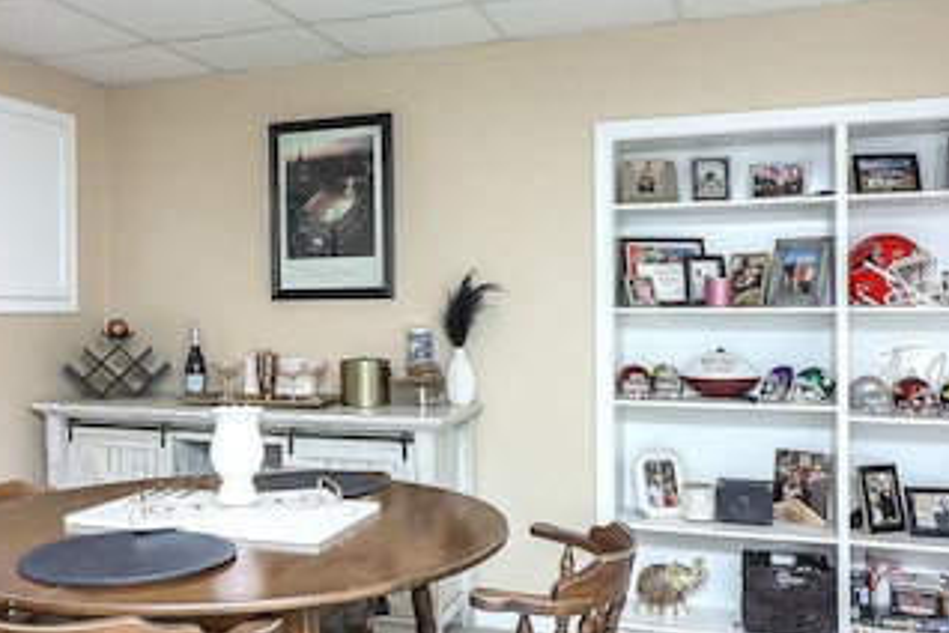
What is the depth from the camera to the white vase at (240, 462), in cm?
229.3
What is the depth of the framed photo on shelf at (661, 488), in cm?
386.1
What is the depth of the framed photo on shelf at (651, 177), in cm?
381.8
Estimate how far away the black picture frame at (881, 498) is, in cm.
358.8
